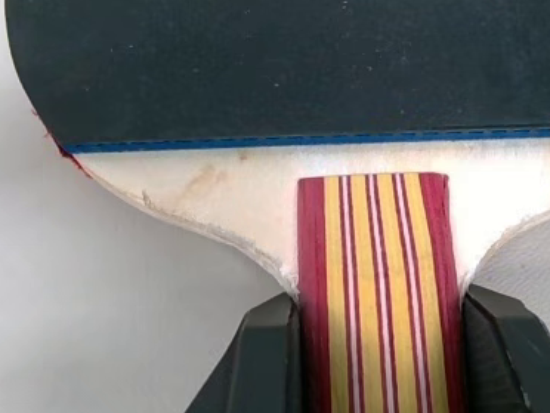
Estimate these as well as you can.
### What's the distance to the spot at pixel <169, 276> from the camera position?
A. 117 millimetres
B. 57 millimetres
A

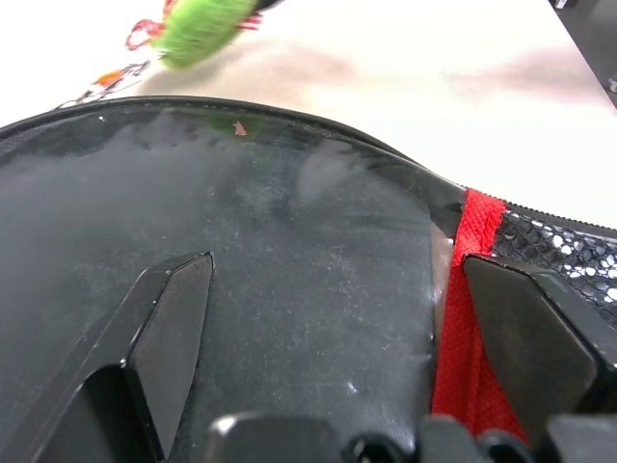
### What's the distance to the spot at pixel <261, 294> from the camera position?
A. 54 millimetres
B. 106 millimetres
B

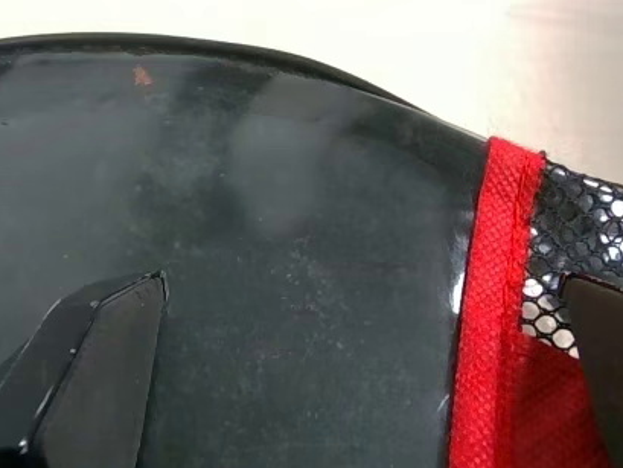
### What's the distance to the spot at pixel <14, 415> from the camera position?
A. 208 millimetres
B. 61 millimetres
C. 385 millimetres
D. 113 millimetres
B

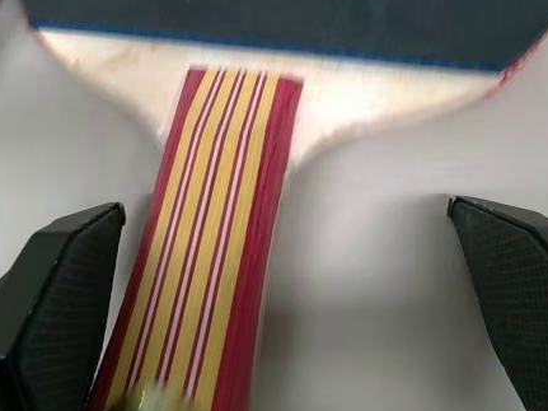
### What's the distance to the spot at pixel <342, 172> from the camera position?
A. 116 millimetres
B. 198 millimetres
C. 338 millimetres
A

